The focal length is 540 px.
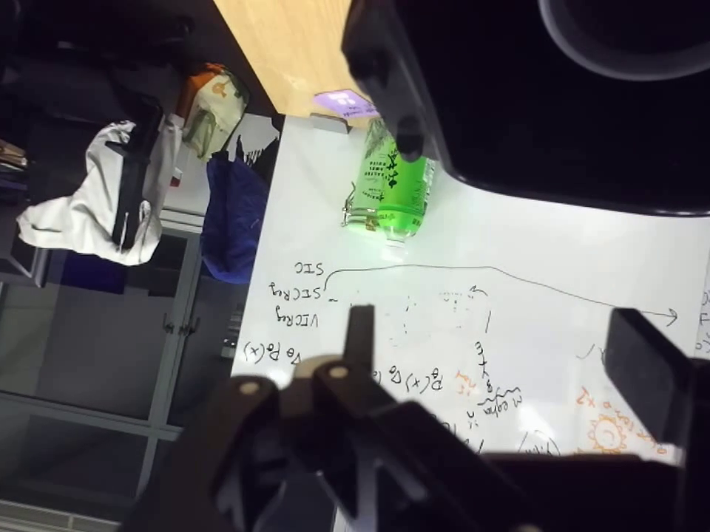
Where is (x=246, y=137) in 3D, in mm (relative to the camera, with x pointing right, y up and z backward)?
(-570, 681, -2938)

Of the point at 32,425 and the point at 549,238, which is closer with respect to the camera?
the point at 549,238

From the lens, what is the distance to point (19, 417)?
10.709 ft

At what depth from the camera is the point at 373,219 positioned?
76.8cm

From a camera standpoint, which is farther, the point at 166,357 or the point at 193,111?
the point at 166,357

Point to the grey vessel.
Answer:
(651, 70)

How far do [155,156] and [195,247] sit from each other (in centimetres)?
77.4

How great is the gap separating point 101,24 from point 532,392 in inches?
94.89

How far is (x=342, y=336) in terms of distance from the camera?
863mm

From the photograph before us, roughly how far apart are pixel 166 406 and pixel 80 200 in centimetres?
123.4

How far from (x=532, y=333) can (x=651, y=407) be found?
726mm

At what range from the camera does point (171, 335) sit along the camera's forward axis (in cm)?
307.4

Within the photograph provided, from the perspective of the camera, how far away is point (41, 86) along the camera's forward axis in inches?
89.20

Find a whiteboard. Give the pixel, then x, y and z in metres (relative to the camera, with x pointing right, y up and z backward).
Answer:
[552,258], at (0.312, 0.011, -0.839)

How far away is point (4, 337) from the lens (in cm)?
326.9

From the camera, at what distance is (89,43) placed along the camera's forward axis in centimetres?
257.2

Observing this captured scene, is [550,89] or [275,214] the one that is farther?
[275,214]

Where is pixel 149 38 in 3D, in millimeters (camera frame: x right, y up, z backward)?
(-896, 996, -2459)

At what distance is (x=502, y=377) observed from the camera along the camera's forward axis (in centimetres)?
82.3
